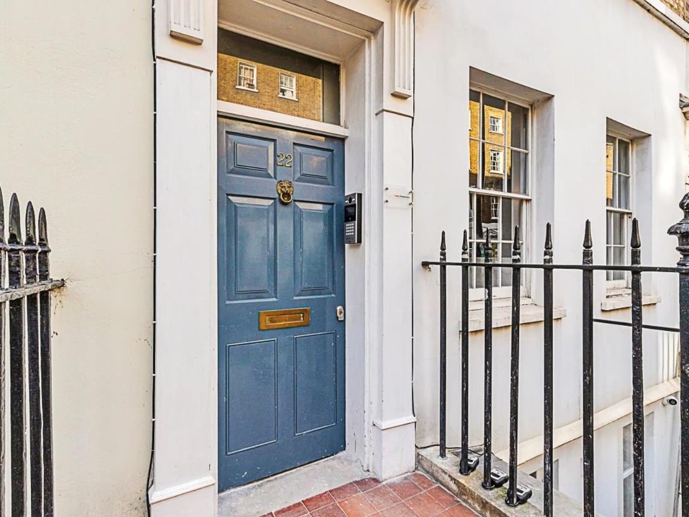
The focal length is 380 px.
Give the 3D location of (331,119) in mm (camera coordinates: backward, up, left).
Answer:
(-2561, 931, 89)

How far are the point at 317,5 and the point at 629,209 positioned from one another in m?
4.20

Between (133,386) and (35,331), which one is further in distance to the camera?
(133,386)

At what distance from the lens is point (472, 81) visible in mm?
2949

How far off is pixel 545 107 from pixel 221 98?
8.90ft

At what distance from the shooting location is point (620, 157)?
446 cm

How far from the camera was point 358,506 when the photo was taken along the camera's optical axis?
2064 mm

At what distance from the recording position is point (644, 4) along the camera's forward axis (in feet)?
13.6

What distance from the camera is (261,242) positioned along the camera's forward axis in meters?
2.24

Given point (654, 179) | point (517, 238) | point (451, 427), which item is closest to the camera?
point (517, 238)

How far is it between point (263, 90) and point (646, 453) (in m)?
5.38

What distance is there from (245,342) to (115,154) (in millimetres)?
1176

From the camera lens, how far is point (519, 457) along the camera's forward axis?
9.53ft

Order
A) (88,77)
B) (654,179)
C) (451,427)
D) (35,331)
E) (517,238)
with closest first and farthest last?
(35,331), (88,77), (517,238), (451,427), (654,179)

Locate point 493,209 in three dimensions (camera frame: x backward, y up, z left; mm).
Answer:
(-3130, 396, -1206)

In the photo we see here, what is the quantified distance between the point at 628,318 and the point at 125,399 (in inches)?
181

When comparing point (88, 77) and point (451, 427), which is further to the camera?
point (451, 427)

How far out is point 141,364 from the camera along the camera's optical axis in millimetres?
1716

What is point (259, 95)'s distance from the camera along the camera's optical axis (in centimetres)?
225

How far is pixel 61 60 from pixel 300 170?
1262 millimetres

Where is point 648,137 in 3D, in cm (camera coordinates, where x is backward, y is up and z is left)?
(-439, 135, -341)

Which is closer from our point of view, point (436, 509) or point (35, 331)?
point (35, 331)

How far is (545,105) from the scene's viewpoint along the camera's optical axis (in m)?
3.31
